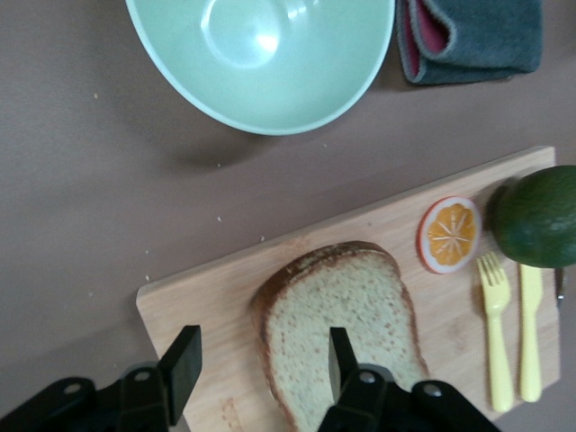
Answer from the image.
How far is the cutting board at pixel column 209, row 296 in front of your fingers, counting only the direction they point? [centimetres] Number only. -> 4.8
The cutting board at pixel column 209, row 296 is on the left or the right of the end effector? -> left
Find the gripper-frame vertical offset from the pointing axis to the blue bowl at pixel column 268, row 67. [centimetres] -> 14.1 up
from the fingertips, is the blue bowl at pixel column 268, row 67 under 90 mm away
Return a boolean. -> False
